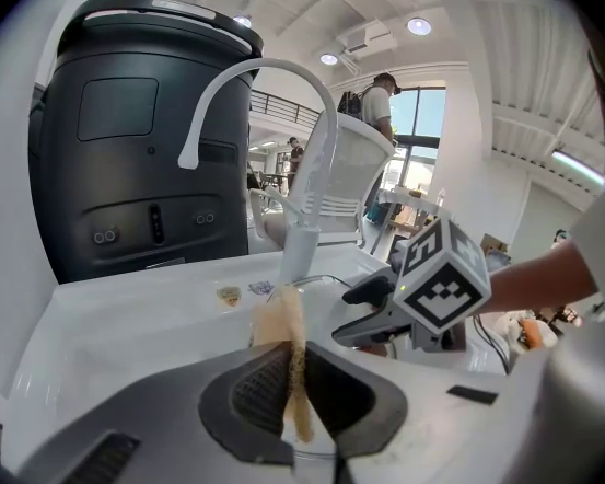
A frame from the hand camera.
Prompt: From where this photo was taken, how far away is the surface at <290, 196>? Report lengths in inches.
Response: 25.1 in

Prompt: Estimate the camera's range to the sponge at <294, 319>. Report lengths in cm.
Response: 9.6 cm

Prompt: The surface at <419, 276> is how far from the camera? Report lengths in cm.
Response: 11.4 cm

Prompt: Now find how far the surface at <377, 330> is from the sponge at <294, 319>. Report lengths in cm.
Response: 12.1 cm

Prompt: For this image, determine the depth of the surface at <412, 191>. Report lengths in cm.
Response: 159.8 cm

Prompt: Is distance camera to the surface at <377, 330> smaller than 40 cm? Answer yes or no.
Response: yes

